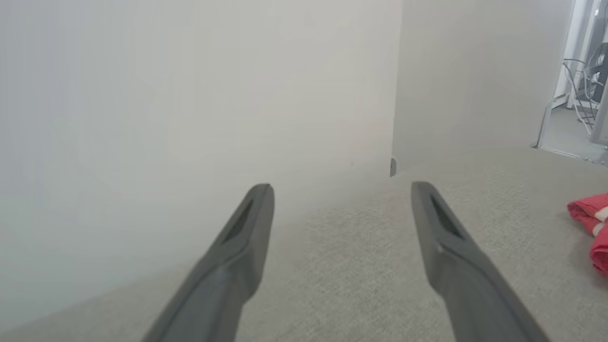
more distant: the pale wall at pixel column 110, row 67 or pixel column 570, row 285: pale wall at pixel column 110, row 67
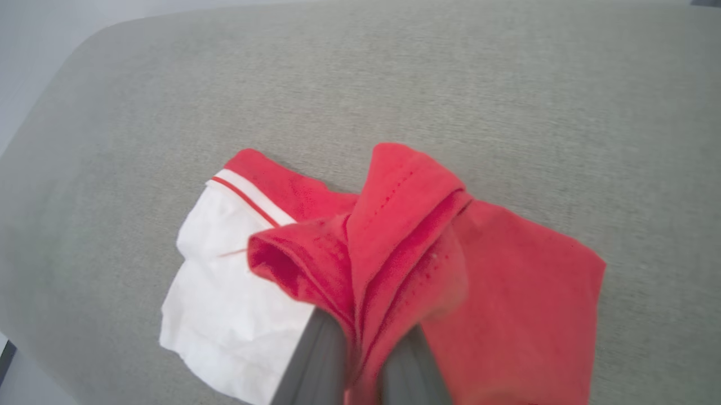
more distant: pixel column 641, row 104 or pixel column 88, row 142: pixel column 88, row 142
